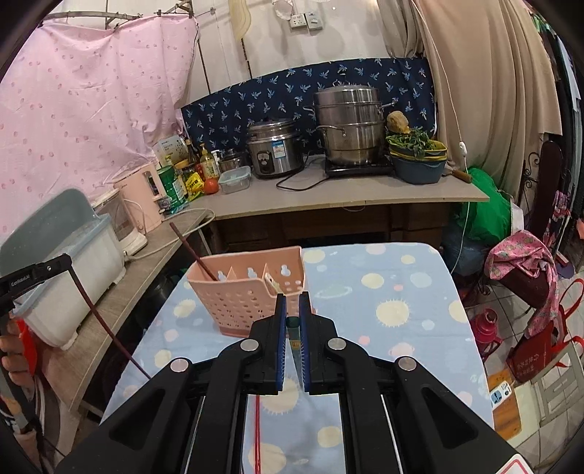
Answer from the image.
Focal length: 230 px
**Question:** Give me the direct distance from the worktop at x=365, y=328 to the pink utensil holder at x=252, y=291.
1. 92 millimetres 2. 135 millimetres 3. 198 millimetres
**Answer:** 3. 198 millimetres

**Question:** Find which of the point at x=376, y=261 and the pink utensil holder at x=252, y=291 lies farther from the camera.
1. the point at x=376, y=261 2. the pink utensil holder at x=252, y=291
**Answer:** 1. the point at x=376, y=261

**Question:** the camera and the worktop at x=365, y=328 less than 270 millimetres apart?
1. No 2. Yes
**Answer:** 1. No

